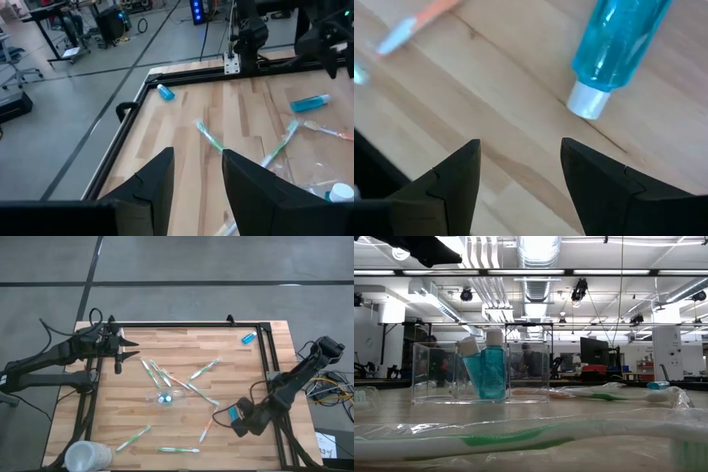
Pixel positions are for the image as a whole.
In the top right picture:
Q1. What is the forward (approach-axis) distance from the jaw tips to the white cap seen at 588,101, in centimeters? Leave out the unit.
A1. 4.3

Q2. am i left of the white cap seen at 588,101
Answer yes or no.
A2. yes

